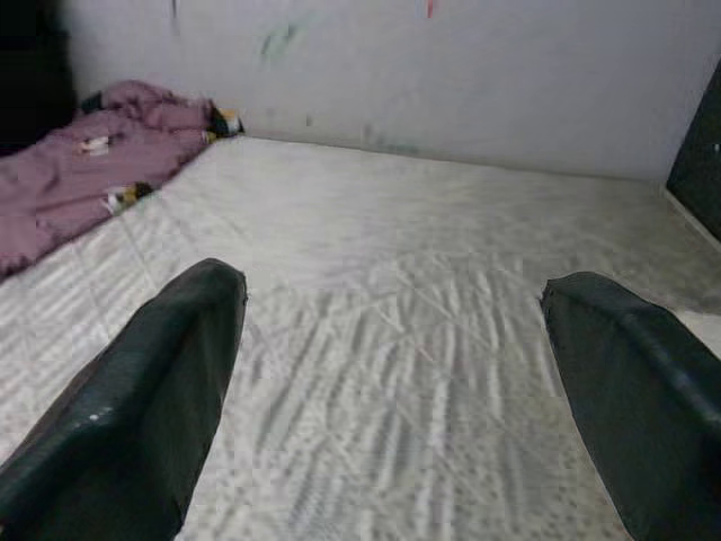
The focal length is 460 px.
[request] Checking: how far is the spot at pixel column 643, row 290 from my camera right now?
[reply] 0.844 m.
[request] Checking: how far is the spot at pixel column 693, row 214 from my camera right now?
[reply] 1.096 m.
[request] Checking: how far is the spot at pixel column 428, row 292 from my camera right now?
[reply] 0.802 m.
[request] Checking: how far is the spot at pixel column 641, row 222 from my camera right now?
[reply] 1.065 m.
[request] Checking: how far is the spot at pixel column 681, row 276 from my camera right now?
[reply] 0.887 m.
[request] Checking: how far is the spot at pixel column 213, row 275 from my camera right now?
[reply] 0.088 m.
[request] How far from the spot at pixel column 428, row 292 is the spot at pixel column 643, row 290?
[reply] 0.407 m.
[request] depth of the spot at pixel column 69, row 340
[reply] 0.666 m.
